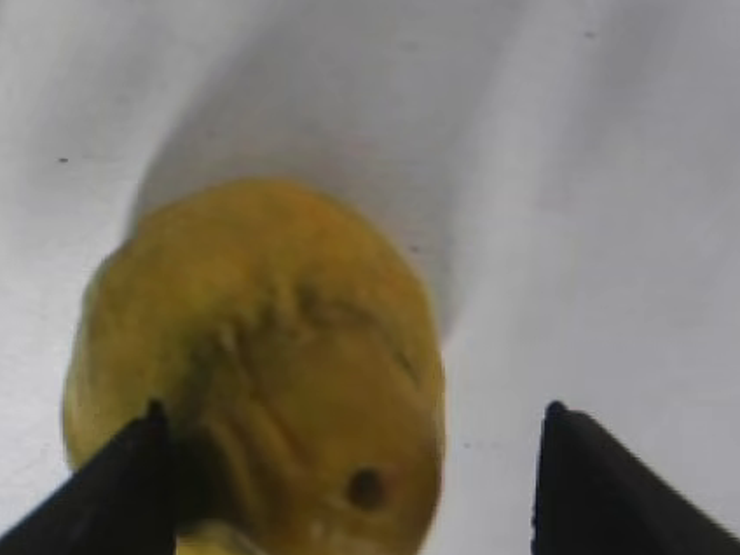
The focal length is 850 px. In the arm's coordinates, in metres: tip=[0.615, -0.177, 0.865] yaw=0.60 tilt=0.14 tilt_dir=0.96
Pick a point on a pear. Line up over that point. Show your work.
Pear: at (260, 395)
Where the gripper would land: (357, 471)
Offset right in the picture ≈ -0.013 m
Offset up in the picture ≈ 0.014 m
Picture right, in the arm's axes = (cos(yaw), sin(yaw)) = (cos(0.60), sin(0.60)) = (0.825, 0.565)
Picture up, in the arm's axes = (-sin(yaw), cos(yaw)) = (-0.565, 0.825)
Move = offset right * picture right + offset up * picture up = -0.013 * (0.825, 0.565) + 0.014 * (-0.565, 0.825) = (-0.019, 0.004) m
Goal = tip + move = (0.615, -0.177) + (-0.019, 0.004) = (0.596, -0.173) m
Distance to move = sqrt((-0.019)^2 + 0.004^2) = 0.019 m
Lined up before moving (within 0.02 m)? 0.019 < 0.02, so yes
